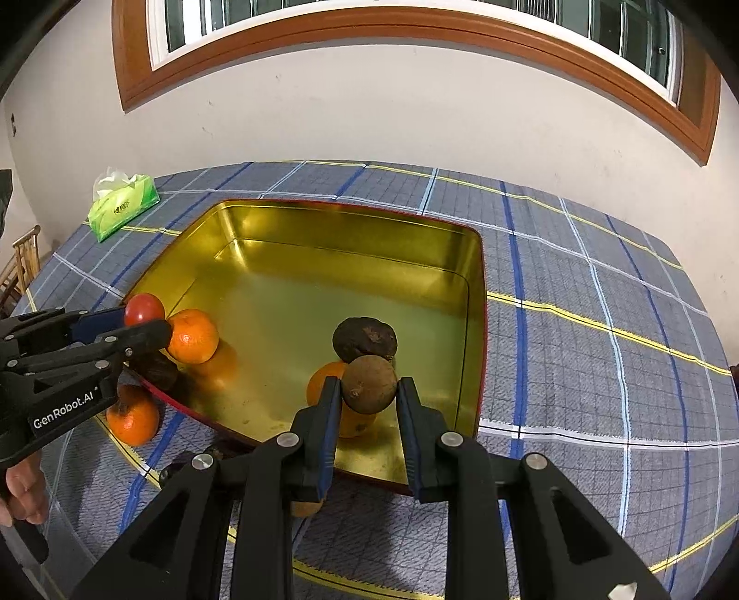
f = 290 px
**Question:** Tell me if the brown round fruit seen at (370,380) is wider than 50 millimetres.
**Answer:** Nope.

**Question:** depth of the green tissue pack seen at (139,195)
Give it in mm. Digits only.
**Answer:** 330

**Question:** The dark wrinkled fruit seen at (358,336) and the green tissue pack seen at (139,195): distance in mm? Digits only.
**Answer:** 461

